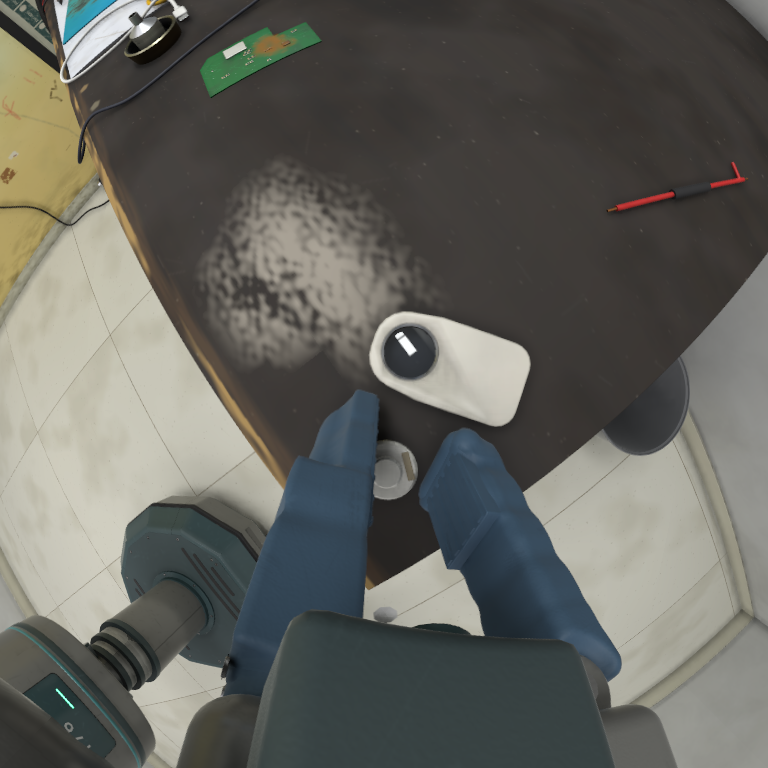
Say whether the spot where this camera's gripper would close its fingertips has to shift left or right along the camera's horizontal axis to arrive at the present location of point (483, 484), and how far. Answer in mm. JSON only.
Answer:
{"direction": "right", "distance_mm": 38}

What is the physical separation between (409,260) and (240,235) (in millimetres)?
82

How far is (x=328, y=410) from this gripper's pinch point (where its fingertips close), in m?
0.021

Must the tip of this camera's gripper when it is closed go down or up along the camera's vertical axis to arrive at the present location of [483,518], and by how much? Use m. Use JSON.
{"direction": "down", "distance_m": 0.021}

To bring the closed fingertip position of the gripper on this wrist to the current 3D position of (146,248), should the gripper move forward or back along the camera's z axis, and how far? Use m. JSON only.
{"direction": "forward", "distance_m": 0.019}

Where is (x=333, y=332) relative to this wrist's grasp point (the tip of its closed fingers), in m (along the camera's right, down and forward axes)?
(-0.015, -0.040, 0.008)

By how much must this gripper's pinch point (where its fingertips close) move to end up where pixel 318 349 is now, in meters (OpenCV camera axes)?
(-0.022, -0.033, 0.009)

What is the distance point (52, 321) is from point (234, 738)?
1628 millimetres

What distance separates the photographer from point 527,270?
0.150 metres

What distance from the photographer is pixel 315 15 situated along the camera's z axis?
160 millimetres

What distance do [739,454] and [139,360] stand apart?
1668 mm

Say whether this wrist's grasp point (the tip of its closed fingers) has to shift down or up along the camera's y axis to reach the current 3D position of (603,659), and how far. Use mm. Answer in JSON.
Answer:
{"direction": "down", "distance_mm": 46}

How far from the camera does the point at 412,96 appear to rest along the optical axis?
155 millimetres

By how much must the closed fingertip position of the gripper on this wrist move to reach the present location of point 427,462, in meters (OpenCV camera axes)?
(0.024, 0.014, 0.005)

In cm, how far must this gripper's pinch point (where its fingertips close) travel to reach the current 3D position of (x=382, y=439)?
1.0

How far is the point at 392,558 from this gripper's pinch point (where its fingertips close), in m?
0.060

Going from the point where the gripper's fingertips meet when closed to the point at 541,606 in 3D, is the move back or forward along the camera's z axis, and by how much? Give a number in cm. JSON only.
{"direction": "back", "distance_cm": 7.4}

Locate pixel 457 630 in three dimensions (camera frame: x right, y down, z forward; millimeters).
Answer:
(8, 25, 33)

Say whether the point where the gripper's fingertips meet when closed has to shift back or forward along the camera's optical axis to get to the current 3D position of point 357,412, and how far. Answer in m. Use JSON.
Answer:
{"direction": "back", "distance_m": 0.025}

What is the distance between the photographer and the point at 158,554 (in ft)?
2.538
